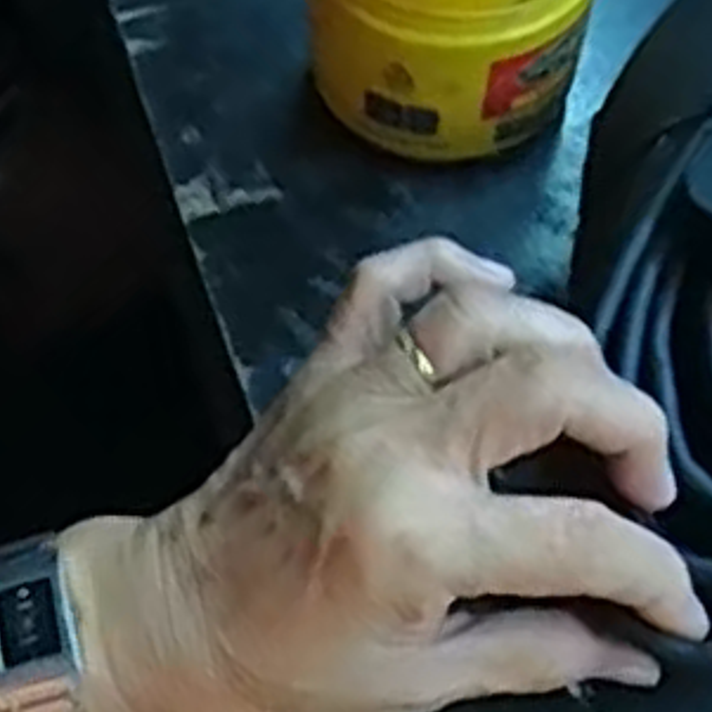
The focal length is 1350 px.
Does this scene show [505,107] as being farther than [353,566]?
Yes

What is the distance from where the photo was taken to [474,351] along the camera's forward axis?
12.23 inches

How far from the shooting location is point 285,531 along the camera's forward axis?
31.0cm

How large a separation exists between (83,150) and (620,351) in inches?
16.29

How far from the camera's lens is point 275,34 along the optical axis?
49.5 centimetres

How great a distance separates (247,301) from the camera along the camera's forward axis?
0.44 m

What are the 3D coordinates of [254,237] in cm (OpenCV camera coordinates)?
(-3.4, -4.0, 45.1)

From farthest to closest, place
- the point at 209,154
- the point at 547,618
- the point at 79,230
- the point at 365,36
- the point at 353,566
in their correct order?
the point at 79,230 → the point at 209,154 → the point at 365,36 → the point at 547,618 → the point at 353,566

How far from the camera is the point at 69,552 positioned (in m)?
0.34

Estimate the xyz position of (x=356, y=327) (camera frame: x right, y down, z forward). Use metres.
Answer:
(0.000, -0.007, 0.334)

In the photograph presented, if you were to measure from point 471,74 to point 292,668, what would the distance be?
0.20 meters

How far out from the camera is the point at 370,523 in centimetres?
29.6

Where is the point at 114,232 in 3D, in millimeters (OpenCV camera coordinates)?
(-126, -64, 699)

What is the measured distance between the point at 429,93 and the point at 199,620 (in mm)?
189

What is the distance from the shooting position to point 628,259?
35.0 cm

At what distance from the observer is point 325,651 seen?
0.31 metres

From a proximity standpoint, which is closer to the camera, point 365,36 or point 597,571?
point 597,571

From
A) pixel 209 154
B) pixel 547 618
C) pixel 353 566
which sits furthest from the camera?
pixel 209 154

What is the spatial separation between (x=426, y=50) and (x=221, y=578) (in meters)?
0.18

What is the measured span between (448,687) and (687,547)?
0.211 ft

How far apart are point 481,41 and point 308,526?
175mm

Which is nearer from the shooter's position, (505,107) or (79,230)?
(505,107)

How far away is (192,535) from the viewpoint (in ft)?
1.09
